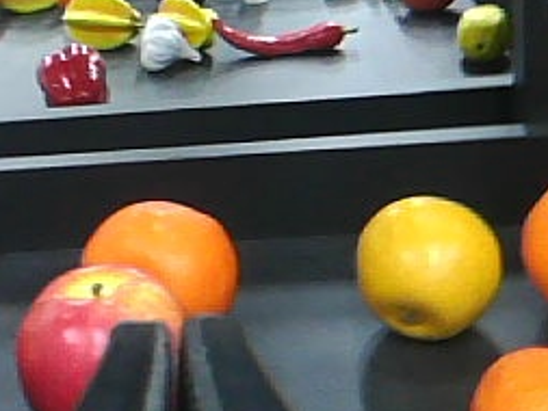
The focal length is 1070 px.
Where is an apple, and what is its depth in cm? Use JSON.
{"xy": [76, 310], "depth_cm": 57.1}
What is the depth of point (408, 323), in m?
0.638
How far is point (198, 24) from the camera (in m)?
1.220
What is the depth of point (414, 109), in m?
0.877
